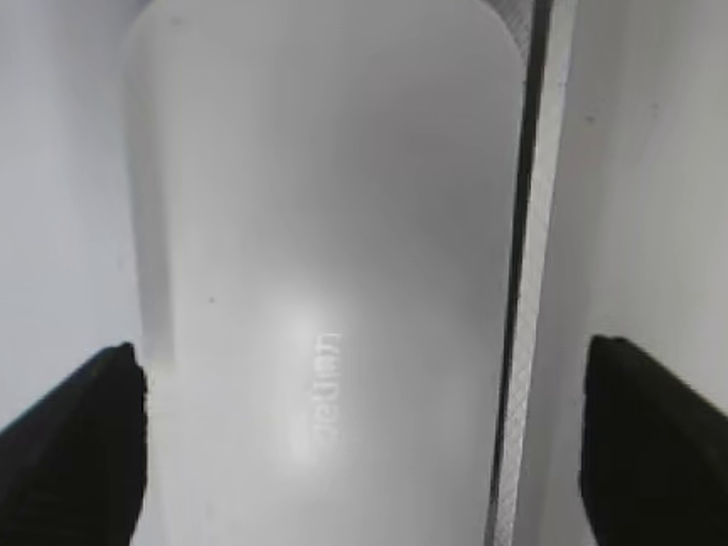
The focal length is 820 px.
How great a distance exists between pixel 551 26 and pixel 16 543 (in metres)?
0.135

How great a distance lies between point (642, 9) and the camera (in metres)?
0.167

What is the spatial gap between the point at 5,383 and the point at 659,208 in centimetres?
15.9

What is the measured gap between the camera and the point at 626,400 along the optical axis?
10.1 cm

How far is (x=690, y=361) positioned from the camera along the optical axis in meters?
0.208

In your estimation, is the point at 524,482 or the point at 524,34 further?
the point at 524,482

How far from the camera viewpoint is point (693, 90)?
0.175 meters

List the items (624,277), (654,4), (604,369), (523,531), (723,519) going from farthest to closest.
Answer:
(523,531), (624,277), (654,4), (604,369), (723,519)

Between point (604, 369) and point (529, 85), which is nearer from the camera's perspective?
point (604, 369)

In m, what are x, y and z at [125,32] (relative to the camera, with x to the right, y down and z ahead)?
(-0.048, -0.048, 0.163)

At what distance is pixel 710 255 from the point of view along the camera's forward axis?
0.194 m

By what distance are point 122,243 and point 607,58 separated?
11.3 centimetres

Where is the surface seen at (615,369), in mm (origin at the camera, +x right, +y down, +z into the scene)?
(32, 12, 105)

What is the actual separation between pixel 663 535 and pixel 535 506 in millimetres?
139

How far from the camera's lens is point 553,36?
6.63 inches

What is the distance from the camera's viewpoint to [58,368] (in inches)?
7.87

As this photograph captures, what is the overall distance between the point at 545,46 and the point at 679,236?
5.7 centimetres

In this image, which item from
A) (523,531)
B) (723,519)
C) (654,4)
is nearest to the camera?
(723,519)

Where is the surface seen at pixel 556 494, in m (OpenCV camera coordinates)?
(0.052, 0.059, 0.226)

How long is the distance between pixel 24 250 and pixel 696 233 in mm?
153

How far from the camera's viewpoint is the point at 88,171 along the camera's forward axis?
177mm

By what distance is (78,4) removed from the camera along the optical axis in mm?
161
